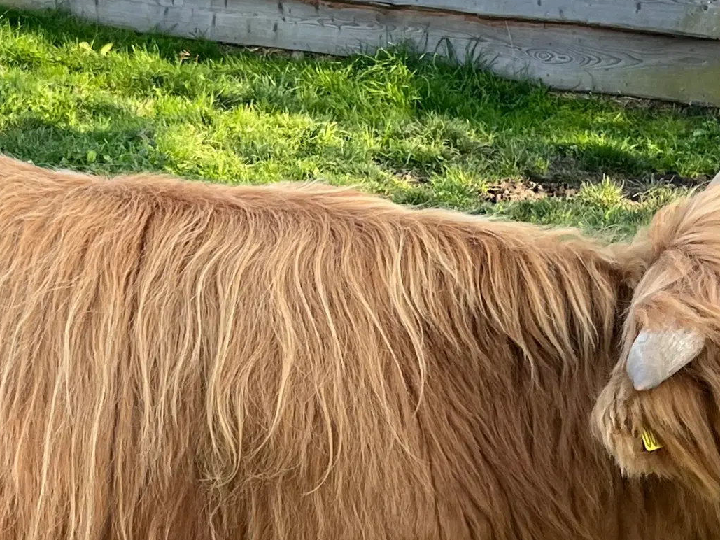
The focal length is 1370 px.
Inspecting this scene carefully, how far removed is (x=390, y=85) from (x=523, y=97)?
0.80 m

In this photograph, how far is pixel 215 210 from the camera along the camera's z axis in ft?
8.54

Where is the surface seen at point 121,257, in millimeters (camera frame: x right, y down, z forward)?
(-439, -24, 2497)

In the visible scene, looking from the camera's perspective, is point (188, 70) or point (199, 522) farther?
point (188, 70)

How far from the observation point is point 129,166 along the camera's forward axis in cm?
676

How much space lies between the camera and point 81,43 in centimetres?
974

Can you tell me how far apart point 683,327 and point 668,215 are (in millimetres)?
410

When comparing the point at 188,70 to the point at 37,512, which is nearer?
the point at 37,512

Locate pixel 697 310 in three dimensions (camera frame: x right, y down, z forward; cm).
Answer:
(54, 7, 224)

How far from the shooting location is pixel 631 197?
6.74 metres

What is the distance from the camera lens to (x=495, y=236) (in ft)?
8.57

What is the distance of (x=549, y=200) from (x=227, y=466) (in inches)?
172

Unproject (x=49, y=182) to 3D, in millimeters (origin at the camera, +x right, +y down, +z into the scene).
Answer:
(-611, -172, 2668)

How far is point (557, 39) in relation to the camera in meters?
8.70

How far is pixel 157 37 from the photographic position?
33.6 ft

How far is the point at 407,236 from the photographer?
2.58 m

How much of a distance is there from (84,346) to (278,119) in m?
5.30

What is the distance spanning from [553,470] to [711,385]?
0.36m

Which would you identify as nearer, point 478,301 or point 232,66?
point 478,301

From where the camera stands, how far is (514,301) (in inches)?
98.3

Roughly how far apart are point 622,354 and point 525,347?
9.7 inches
